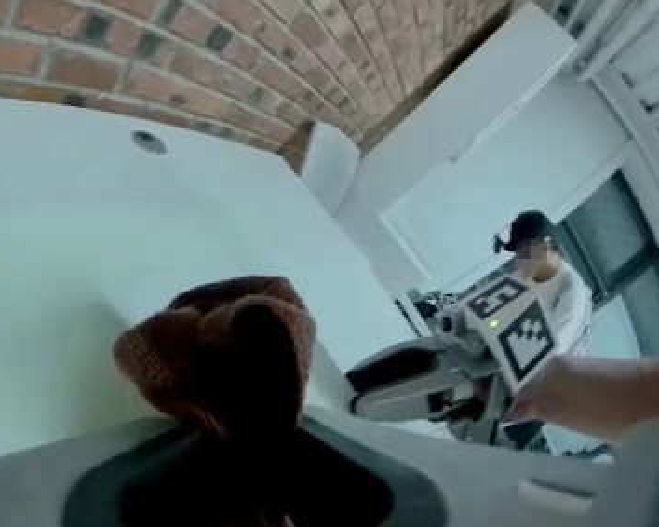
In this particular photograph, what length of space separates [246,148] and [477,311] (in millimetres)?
597

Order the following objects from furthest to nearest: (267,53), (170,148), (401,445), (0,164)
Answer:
1. (267,53)
2. (170,148)
3. (0,164)
4. (401,445)

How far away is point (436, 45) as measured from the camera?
91.6 cm

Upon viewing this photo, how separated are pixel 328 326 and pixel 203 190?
286 mm

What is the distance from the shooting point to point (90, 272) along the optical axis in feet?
0.59

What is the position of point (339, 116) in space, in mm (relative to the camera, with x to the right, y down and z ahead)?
(52, -499, 916)

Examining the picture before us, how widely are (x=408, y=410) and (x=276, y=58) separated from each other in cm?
63.1

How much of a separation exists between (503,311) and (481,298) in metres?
0.04

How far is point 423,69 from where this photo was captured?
103.0cm

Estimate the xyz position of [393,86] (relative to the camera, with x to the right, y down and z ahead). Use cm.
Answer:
(26.8, -65.8, 99.1)

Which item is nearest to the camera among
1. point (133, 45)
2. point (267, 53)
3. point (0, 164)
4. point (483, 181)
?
point (0, 164)

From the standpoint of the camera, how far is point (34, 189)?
0.17 metres

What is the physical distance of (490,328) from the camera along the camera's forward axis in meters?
0.23

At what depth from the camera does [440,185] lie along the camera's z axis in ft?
7.21

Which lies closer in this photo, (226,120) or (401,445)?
(401,445)

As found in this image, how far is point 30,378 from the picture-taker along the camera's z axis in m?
0.10

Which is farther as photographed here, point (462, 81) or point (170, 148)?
point (462, 81)

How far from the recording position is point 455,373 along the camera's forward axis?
0.24 m

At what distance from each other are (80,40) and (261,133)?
505mm

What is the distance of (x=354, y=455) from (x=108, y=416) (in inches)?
7.04

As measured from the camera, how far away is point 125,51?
268mm

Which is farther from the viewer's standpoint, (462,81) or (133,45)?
(462,81)

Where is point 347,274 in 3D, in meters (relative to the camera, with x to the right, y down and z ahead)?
(0.039, 0.024, 0.621)
